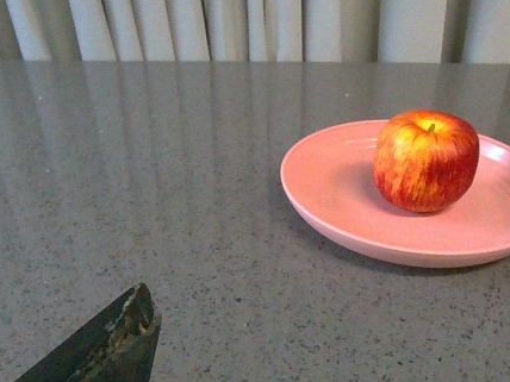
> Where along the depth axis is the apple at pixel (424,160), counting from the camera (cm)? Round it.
30cm.
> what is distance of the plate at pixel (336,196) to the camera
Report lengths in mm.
353mm.
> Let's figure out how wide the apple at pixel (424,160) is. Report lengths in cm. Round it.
7cm.
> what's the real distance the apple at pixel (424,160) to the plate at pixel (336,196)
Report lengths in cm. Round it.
8cm.
